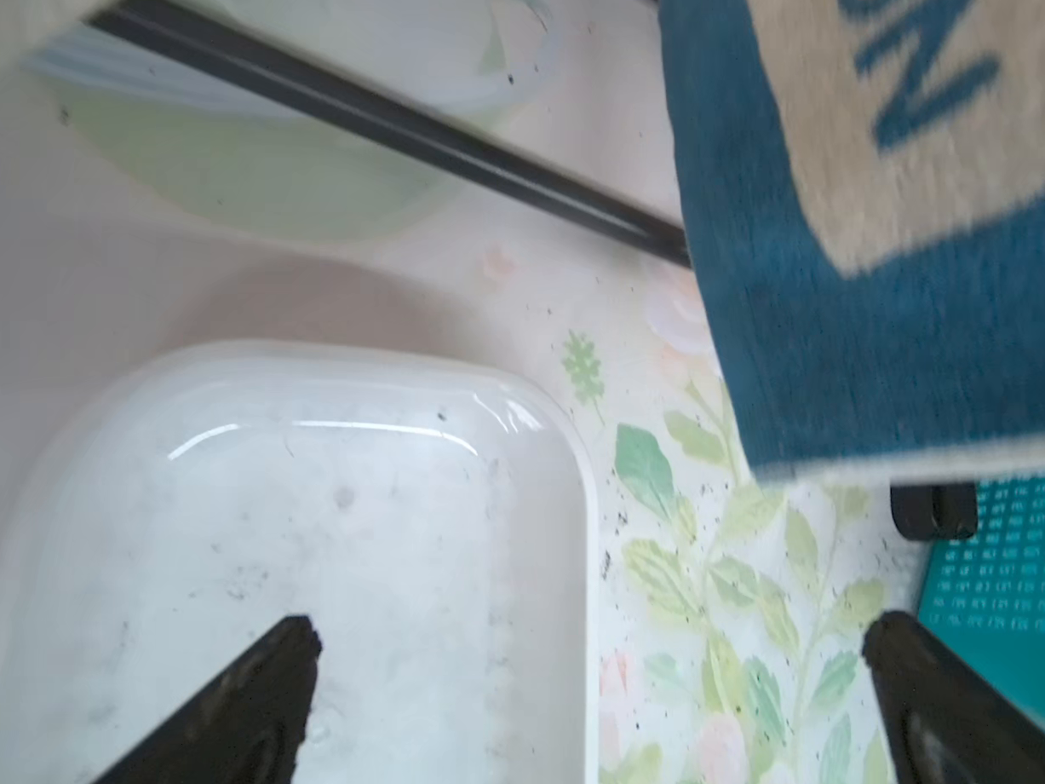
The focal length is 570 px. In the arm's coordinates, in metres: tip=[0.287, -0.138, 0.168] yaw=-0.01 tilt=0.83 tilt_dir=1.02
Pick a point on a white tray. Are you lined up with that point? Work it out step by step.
White tray: pixel (360, 488)
Where the gripper would land, going straight down: (405, 538)
Gap right in the picture ≈ -0.019 m
Gap up in the picture ≈ 0.019 m
Picture right, in the arm's axes = (cos(yaw), sin(yaw)) = (cos(-0.01), sin(-0.01)) = (1.000, -0.010)
Picture up, in the arm's axes = (-sin(yaw), cos(yaw)) = (0.010, 1.000)
Move = gap right · picture right + gap up · picture up = -0.019 · (1.000, -0.010) + 0.019 · (0.010, 1.000) = (-0.019, 0.019) m
Target = tip + move = (0.287, -0.138) + (-0.019, 0.019) = (0.268, -0.119) m
Distance to move = √((-0.019)² + 0.019²) = 0.027 m
Lined up (within 0.02 m)? 0.027 ≥ 0.02, so no
